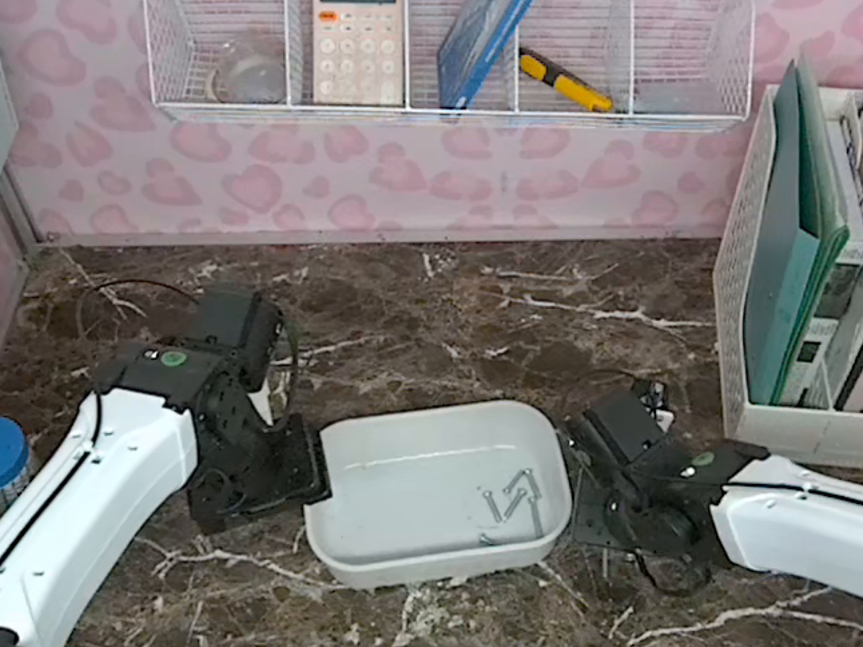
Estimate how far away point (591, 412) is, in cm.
73.7
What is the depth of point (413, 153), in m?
1.187
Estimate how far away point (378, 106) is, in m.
0.976
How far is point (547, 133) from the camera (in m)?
1.162
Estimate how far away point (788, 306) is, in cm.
86.2
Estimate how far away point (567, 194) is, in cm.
123.5
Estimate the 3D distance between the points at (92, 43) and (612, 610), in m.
0.791
